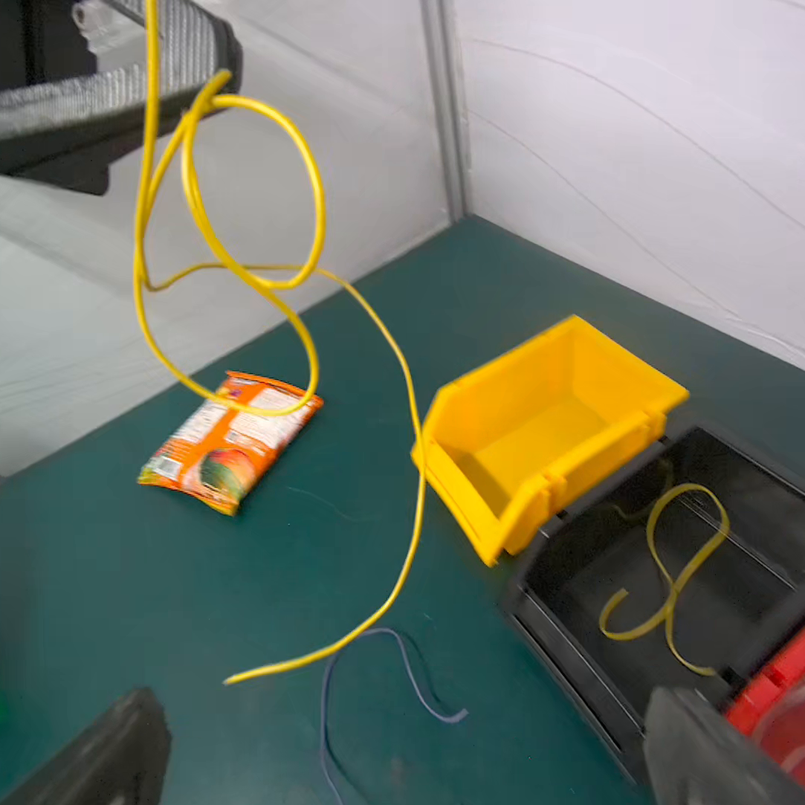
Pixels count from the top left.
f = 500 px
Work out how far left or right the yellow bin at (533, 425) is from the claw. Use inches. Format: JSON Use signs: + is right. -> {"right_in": 4.7}
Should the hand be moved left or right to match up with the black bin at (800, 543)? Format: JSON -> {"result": "right"}
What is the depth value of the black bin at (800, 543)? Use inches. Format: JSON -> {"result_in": 13.2}
